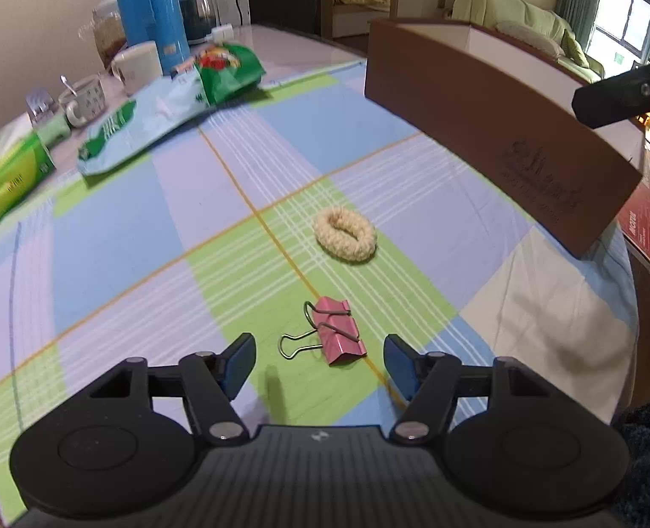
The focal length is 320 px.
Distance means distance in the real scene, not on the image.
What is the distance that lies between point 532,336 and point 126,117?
20.08 inches

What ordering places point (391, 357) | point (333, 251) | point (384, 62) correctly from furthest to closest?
point (384, 62) → point (333, 251) → point (391, 357)

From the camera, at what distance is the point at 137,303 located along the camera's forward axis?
0.723 ft

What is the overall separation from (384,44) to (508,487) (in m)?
0.408

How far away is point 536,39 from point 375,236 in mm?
2125

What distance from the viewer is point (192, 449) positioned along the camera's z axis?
4.9 centimetres

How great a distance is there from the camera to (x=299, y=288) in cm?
23.0

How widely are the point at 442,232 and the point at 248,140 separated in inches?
9.14

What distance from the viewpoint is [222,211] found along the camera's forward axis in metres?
0.273

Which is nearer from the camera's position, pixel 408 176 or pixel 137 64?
pixel 408 176

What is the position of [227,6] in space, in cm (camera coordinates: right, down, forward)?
(-35.8, -95.4, 84.2)

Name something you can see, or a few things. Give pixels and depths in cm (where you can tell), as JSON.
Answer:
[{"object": "pink binder clip", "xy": [336, 332], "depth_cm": 19.4}, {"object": "cream hair tie", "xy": [344, 233]}, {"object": "tabletop", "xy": [113, 247], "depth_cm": 25.1}, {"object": "box", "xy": [474, 115], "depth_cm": 27.3}]

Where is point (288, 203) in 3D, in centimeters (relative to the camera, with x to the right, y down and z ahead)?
(-3.2, -5.4, 27.7)

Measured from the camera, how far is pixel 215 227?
26.3cm

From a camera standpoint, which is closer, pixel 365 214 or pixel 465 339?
pixel 465 339

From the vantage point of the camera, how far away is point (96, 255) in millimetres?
246

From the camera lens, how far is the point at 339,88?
410 mm

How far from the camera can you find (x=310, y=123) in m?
0.354
